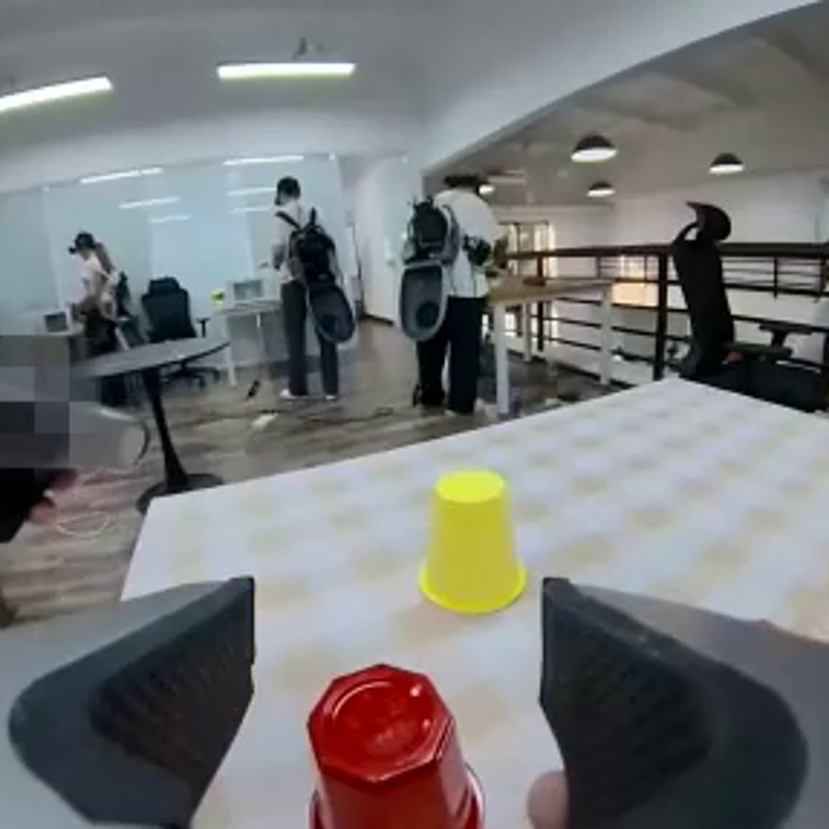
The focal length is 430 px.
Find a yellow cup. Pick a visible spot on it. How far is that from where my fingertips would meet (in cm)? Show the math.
Where the fingertips would meet: at (367, 580), depth ~ 10.7 cm
Yellow cup: at (469, 573), depth ~ 25.9 cm
Ahead = object depth - fingertip depth = 25.9 - 10.7 = 15.2 cm
Right of the fingertips ~ 5.4 cm
Down from the fingertips ~ 7.2 cm
Distance = sqrt(ahead**2 + right**2 + down**2) = sqrt(15.2**2 + 5.4**2 + 7.2**2) = 17.7 cm
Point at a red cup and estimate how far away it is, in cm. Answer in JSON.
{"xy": [368, 723], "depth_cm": 12.3}
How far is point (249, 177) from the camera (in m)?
4.381
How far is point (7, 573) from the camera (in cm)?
136.0
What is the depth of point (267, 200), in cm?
450.4
